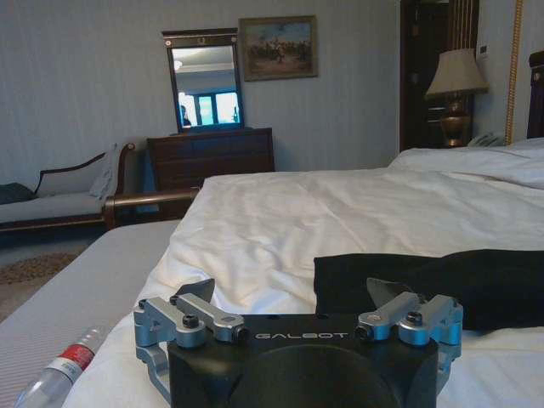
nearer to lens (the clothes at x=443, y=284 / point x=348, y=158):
the clothes at x=443, y=284
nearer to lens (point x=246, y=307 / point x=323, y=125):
point x=246, y=307
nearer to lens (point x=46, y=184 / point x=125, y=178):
point x=125, y=178
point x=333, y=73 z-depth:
3.66 metres
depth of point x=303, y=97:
3.67 metres
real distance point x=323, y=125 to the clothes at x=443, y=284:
3.53 metres
